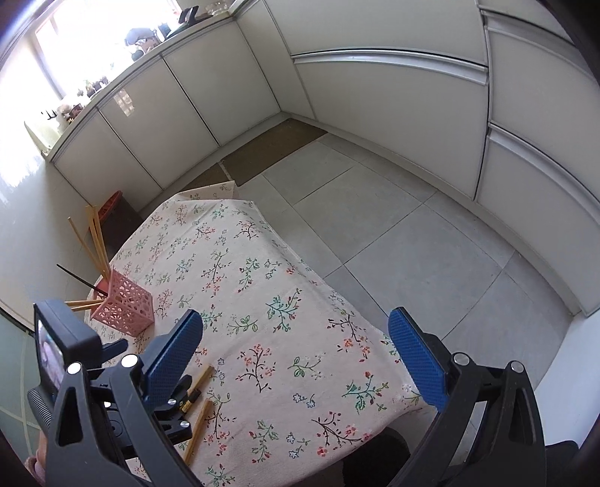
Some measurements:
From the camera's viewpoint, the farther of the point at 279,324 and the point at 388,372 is the point at 279,324.
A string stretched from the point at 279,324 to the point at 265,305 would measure three centimetres.
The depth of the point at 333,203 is seventy centimetres.
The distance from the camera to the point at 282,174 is ninety centimetres.
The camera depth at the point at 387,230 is fifty-eight centimetres.
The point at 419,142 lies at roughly forty-nine centimetres from the camera.
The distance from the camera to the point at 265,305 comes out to twenty-seven centimetres.
